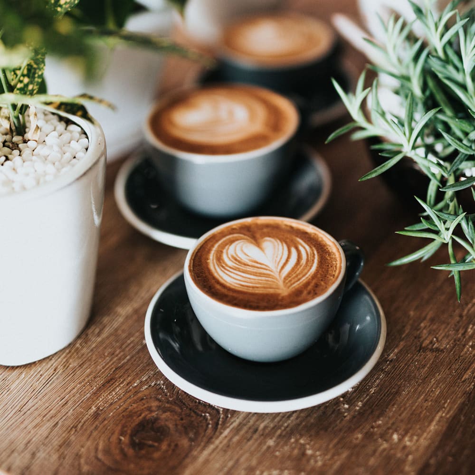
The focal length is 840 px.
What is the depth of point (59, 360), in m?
0.534
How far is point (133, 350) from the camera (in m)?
0.540
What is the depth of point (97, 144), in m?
0.493
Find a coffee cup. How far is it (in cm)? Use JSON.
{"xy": [268, 285], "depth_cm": 49.7}
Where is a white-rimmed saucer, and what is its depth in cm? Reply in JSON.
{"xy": [264, 378], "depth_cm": 50.4}
